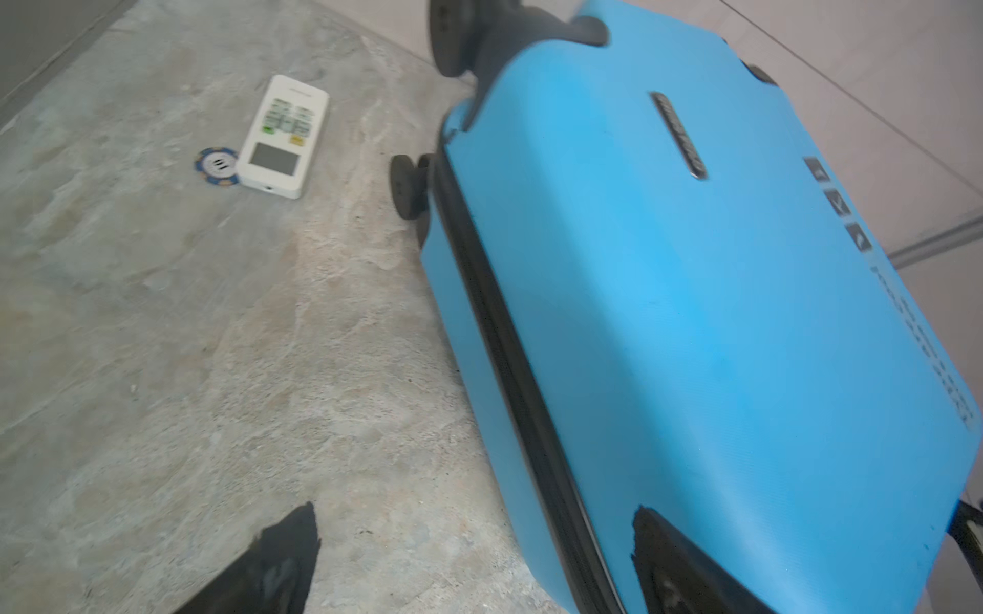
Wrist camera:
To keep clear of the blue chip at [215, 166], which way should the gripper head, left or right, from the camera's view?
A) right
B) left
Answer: A) right
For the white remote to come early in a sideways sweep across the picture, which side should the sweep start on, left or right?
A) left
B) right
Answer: A) left
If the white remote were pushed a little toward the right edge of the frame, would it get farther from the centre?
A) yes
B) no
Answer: B) no
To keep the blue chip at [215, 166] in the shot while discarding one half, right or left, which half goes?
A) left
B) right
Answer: B) right
